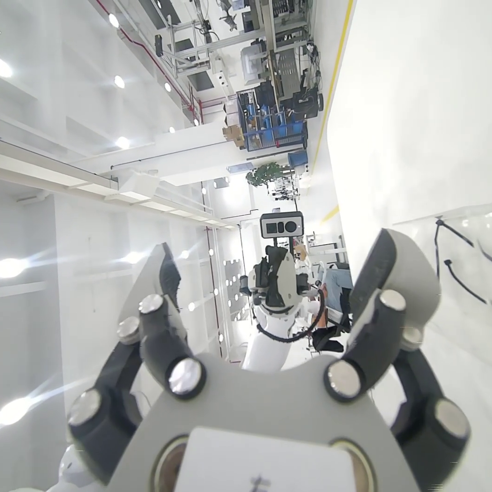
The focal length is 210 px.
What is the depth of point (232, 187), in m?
6.954
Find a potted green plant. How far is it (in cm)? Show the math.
Position in the image: (270, 171)
Opposite edges: (247, 180), (281, 167)
Span in the image = sqrt((281 - 247)**2 + (180 - 167)**2) = 36 px
Actual span ~ 105.4 cm
Distance = focal length * actual span / span in the image = 210 * 105.4 / 36 = 614.8 cm
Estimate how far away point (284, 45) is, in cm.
347.2
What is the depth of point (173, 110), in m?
5.936
